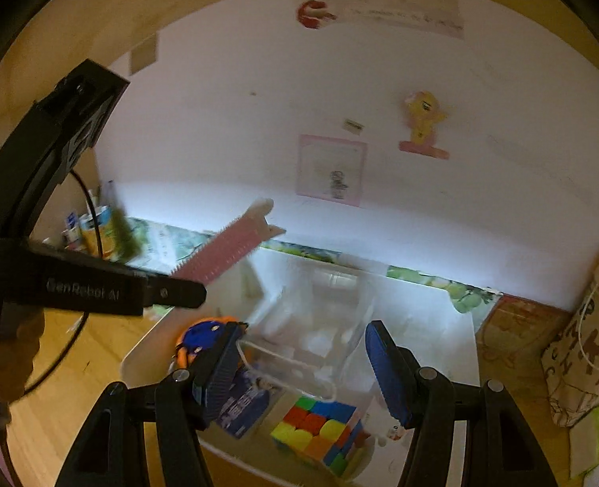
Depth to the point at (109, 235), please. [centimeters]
40.8 cm.
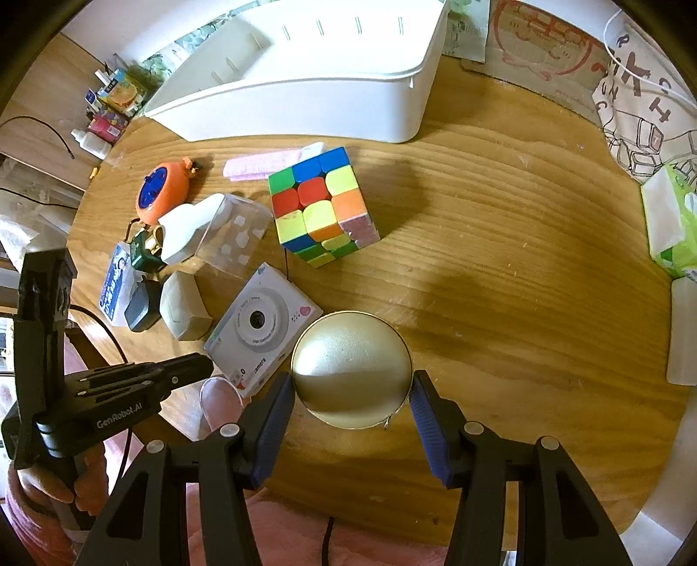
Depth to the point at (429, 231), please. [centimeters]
18.8 cm.
